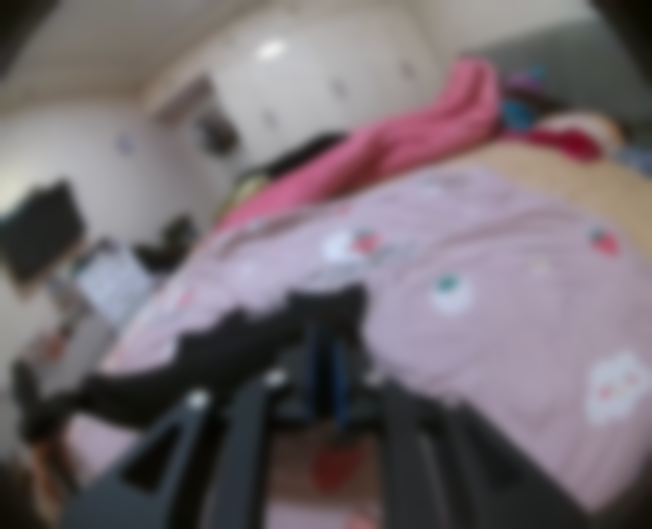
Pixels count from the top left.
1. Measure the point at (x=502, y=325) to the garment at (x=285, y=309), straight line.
13.9 inches
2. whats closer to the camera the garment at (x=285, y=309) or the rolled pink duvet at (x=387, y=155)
the garment
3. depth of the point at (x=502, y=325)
9.3 inches
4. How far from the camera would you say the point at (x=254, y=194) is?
48.3 inches
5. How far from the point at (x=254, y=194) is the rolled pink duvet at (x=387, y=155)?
27.2 inches
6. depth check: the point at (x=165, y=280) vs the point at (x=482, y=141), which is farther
the point at (x=165, y=280)
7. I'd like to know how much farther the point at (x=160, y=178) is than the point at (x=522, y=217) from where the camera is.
79.5 inches
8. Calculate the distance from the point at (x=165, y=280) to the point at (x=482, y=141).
86.9 inches
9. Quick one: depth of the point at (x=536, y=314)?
8.5 inches
